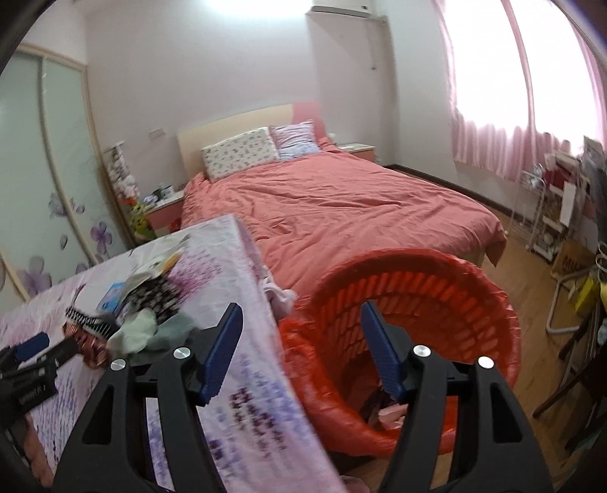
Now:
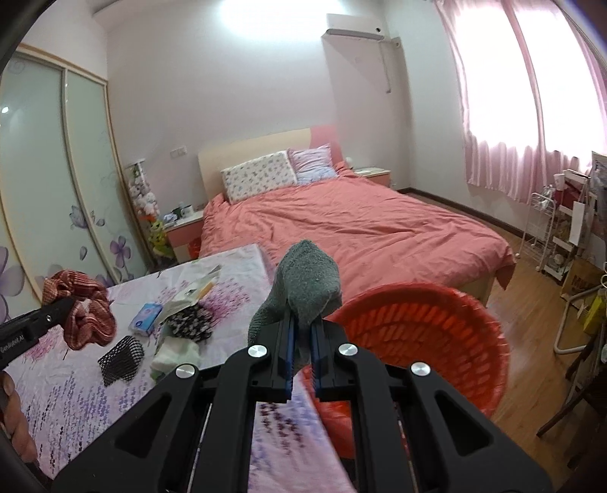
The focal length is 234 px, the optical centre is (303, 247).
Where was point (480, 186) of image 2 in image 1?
[467, 164]
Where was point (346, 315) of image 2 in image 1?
[332, 286]
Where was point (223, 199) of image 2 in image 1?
[203, 178]
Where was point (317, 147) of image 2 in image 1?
[299, 122]
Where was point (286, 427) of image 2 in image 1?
[263, 423]
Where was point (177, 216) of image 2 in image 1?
[157, 198]
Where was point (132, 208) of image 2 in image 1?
[113, 193]
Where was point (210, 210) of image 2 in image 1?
[190, 189]
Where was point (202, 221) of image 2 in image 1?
[182, 200]
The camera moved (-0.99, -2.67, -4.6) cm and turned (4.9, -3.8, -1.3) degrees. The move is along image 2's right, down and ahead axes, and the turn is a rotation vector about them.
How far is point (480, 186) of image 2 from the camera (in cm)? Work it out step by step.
In image 1: (467, 164)
Lens distortion: too large to triangulate
Estimated depth: about 186.2 cm
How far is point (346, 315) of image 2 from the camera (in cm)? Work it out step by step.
In image 1: (332, 286)
Lens distortion: small
Corrected for the turn = (332, 286) rotated by (-4.9, 3.8, 1.3) degrees = (347, 308)
Disparity in y = 308 - 315 = -7 px, too small to triangulate
Estimated depth: about 33.9 cm
